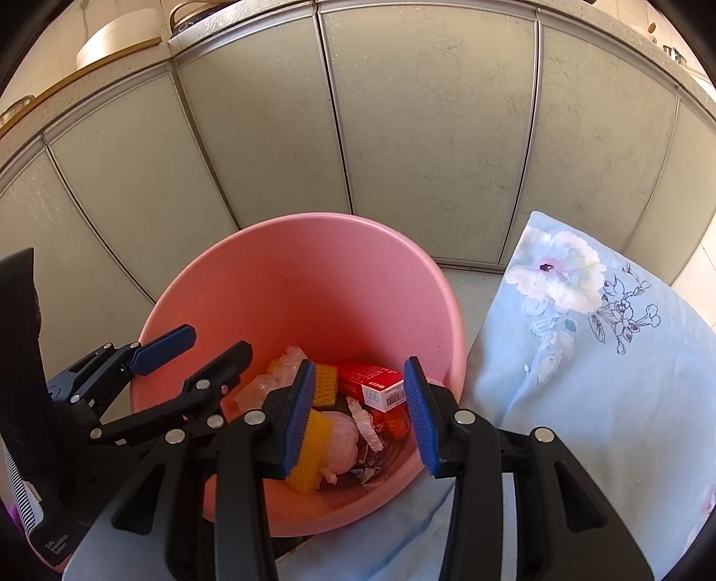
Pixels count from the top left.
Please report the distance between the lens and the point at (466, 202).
22.5 in

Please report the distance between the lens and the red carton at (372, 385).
10.1 in

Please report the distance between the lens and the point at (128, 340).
17.1 in

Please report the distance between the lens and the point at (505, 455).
2.4 in

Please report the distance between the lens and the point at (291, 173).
23.9 in

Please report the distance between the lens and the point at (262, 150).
22.2 in

